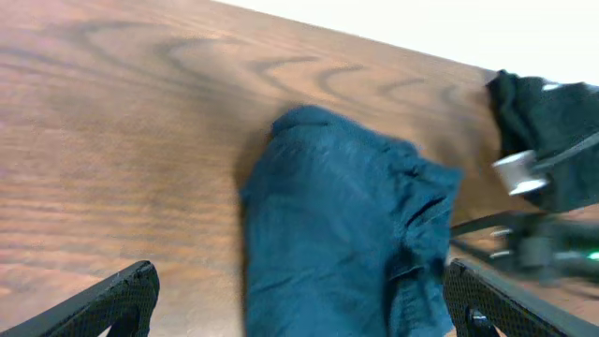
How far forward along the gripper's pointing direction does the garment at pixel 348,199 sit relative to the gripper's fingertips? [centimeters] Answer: 21.8
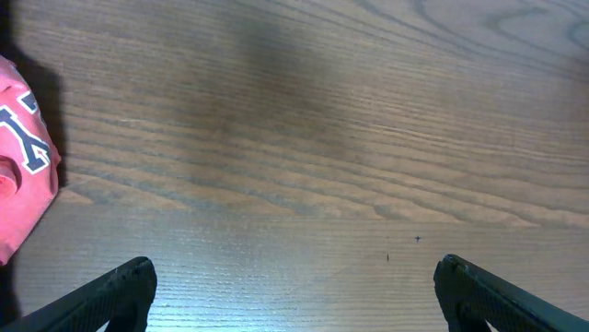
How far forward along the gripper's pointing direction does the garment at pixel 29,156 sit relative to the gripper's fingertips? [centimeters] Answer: 10.8
